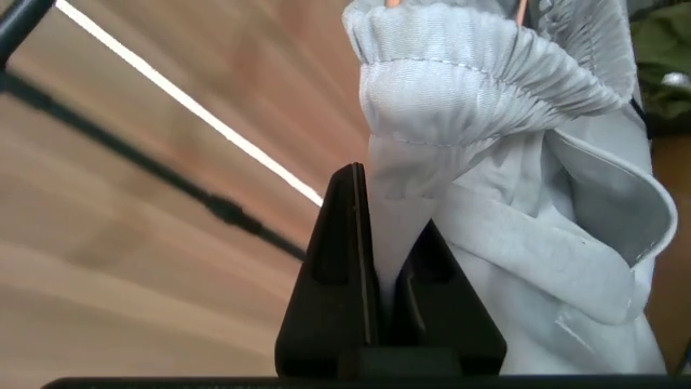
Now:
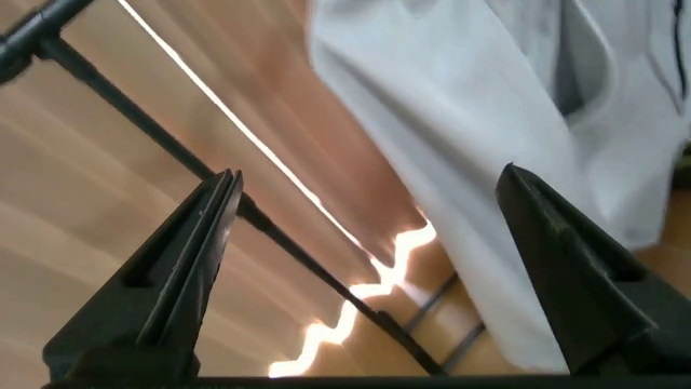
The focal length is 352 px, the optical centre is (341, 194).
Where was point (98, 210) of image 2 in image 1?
[91, 233]
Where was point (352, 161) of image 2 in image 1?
[342, 148]
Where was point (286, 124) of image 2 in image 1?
[269, 121]
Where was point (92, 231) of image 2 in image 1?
[88, 255]
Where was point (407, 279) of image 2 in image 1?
hidden
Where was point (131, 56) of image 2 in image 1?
[97, 73]
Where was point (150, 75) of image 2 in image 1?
[120, 89]
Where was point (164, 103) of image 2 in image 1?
[140, 116]
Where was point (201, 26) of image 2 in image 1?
[165, 31]
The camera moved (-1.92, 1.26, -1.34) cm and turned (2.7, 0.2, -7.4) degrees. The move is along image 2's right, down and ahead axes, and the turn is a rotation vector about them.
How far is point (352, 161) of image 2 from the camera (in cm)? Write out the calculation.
Same point in image 1: (342, 148)
Lens distortion: small
With the camera's turn undone = (342, 148) rotated by (-2.7, -0.2, 7.4) degrees = (346, 165)
Parallax in x = 346 − 352 = -6 px, too small to triangulate
Estimated depth ≈ 95.4 cm
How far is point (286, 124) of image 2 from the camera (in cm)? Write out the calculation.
Same point in image 1: (269, 121)
Lens distortion: small
With the camera's turn undone = (269, 121) rotated by (-2.7, -0.2, 7.4) degrees = (277, 129)
Parallax in x = 277 − 286 = -9 px, too small to triangulate
Estimated depth ≈ 81.7 cm
